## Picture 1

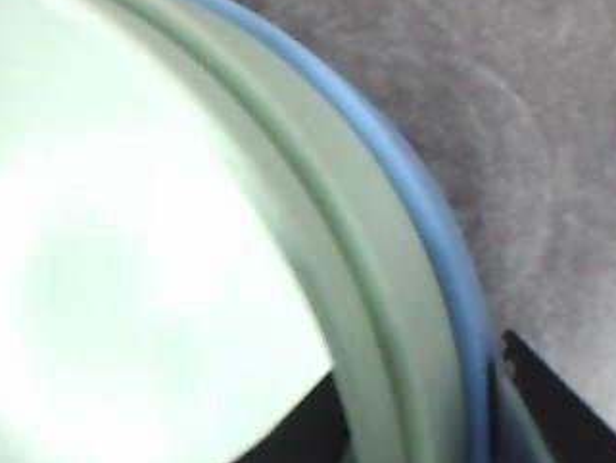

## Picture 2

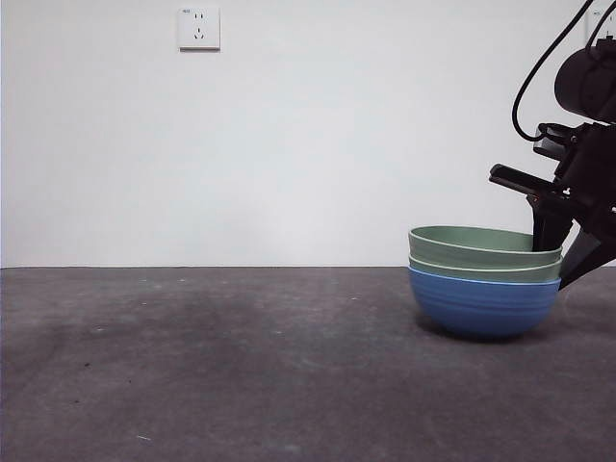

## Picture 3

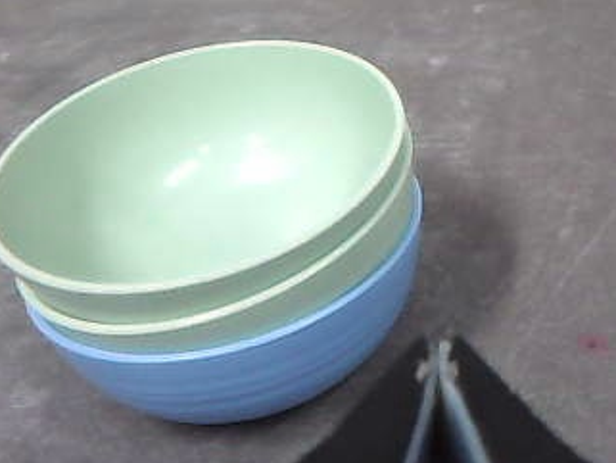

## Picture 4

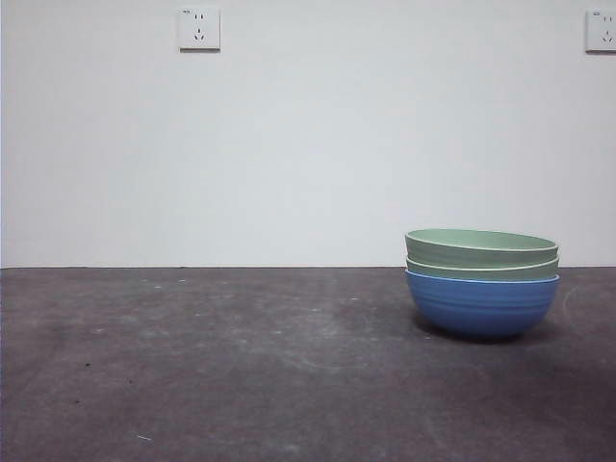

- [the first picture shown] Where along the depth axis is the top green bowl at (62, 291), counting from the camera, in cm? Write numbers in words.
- Seventeen centimetres
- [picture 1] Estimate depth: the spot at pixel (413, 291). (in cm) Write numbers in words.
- Eleven centimetres
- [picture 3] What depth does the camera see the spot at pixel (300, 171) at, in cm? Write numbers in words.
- Thirty-seven centimetres
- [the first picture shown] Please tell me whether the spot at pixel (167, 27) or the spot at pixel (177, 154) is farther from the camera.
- The spot at pixel (177, 154)
